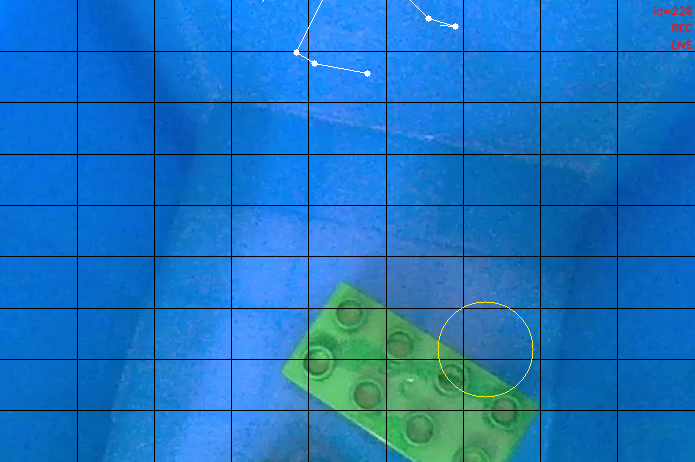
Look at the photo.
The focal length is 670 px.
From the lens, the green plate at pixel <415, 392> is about 0.177 metres away.
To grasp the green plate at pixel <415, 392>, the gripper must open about 0.031 metres.
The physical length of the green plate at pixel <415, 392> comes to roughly 0.063 metres.
